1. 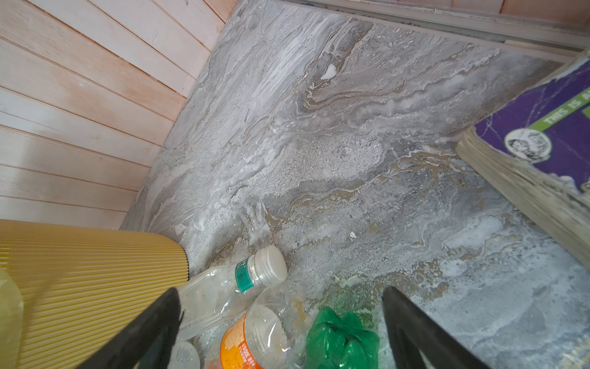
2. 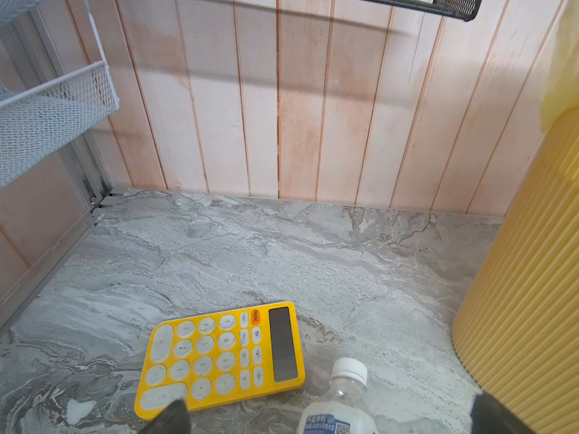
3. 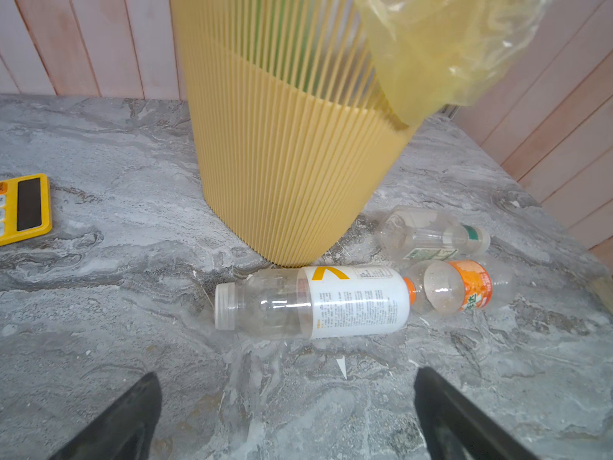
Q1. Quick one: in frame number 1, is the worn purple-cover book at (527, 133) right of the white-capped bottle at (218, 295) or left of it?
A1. Right

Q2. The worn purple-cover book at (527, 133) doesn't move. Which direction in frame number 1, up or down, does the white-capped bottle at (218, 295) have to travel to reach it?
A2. Up

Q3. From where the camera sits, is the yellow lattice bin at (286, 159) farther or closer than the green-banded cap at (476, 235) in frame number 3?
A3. Closer

